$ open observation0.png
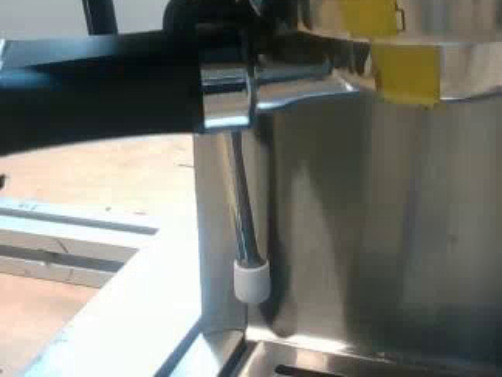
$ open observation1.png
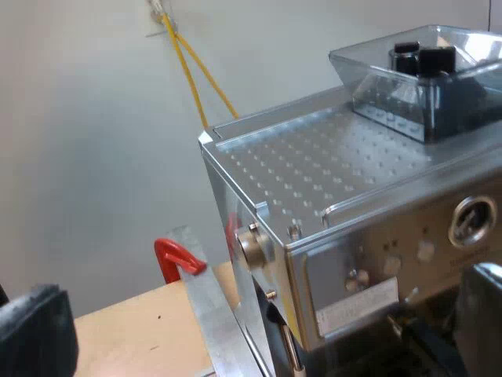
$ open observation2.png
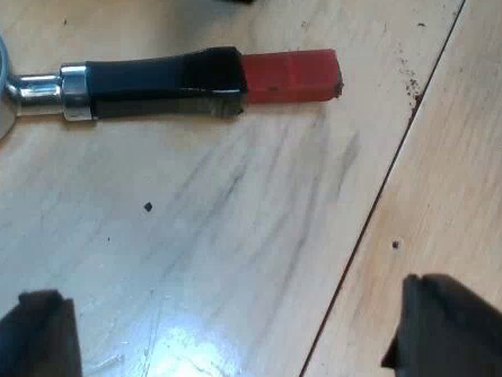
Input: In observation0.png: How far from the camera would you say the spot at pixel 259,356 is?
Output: 13.5in.
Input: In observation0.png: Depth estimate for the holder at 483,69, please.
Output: 8.1in.
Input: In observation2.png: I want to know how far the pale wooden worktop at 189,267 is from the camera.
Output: 11.9in.
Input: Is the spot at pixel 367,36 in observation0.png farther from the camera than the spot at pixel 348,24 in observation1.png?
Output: No.
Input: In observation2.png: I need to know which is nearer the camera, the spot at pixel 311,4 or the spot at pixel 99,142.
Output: The spot at pixel 99,142.
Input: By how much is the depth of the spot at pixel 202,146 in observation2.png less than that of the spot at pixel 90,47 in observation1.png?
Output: 28.2in.
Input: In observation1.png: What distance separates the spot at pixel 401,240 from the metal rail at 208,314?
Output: 15.8in.
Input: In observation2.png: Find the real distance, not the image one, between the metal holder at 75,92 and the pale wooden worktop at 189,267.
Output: 3.6in.
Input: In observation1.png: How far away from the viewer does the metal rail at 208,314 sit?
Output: 26.8in.
